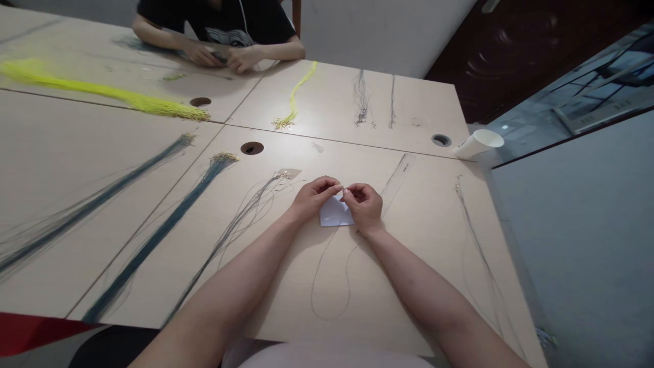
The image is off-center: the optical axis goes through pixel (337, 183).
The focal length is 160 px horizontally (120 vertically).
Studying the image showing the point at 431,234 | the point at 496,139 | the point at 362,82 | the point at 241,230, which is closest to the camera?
the point at 241,230

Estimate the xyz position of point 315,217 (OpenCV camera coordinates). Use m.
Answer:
(-0.043, 0.089, 0.321)

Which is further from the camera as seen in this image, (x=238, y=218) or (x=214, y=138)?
(x=214, y=138)

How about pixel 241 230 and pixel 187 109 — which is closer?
pixel 241 230

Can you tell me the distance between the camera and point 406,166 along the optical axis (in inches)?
16.53

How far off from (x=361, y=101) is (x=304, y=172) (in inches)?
15.48

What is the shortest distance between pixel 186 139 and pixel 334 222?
43.7cm

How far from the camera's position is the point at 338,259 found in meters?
0.29

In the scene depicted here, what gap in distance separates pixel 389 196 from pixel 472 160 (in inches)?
12.00

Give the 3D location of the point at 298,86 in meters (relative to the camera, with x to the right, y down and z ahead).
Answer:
(-0.127, -0.425, 0.531)

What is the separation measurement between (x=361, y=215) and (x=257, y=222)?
0.20m

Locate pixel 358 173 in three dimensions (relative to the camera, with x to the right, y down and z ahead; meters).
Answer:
(0.050, -0.031, 0.385)

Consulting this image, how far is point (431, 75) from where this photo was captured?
1.35 metres

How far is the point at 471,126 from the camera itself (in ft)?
5.64

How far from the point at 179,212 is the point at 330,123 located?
1.452ft

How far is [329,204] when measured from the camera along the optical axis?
1.106ft

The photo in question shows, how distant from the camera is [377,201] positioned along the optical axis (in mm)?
283

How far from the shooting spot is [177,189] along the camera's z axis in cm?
32.9

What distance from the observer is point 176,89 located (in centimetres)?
46.1

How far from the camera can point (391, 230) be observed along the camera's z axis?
0.33 meters

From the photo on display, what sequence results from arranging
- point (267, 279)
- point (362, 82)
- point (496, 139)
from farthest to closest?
point (362, 82) → point (496, 139) → point (267, 279)

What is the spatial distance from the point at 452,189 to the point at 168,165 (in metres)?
0.67

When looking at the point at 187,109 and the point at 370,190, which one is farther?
the point at 187,109
